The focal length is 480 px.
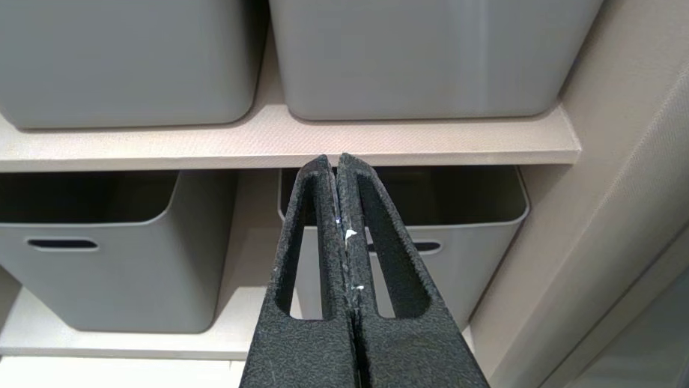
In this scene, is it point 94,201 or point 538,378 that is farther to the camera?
point 94,201

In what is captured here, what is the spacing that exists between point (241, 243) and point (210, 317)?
0.15 m

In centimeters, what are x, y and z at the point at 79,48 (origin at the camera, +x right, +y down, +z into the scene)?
(-19.6, -10.8, 34.3)

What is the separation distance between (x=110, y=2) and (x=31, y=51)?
0.08m

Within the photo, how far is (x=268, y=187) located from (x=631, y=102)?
638mm

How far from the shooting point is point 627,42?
344 millimetres

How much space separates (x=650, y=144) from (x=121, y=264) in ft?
1.67

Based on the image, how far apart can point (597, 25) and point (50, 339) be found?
2.555ft

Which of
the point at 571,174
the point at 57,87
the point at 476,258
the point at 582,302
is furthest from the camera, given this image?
the point at 476,258

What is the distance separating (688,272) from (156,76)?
38.4 cm

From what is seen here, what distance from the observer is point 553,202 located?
45.4 cm

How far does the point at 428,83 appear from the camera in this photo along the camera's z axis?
1.253ft

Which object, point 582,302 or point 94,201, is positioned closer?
point 582,302

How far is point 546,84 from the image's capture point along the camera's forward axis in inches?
15.33

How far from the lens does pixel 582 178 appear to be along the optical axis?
1.340 feet

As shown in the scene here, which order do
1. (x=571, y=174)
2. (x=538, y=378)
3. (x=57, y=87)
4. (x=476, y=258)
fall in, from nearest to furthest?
(x=57, y=87) < (x=571, y=174) < (x=476, y=258) < (x=538, y=378)

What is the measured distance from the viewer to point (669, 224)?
14.61 inches

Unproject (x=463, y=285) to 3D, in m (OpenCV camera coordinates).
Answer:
(0.136, 0.105, 0.581)

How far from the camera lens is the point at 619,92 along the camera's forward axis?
1.164 ft

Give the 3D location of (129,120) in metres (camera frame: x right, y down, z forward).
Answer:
(-0.184, -0.064, 0.402)

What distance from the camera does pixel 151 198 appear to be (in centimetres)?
76.9

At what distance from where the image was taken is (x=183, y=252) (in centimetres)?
55.4

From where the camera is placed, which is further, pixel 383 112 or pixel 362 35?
pixel 383 112
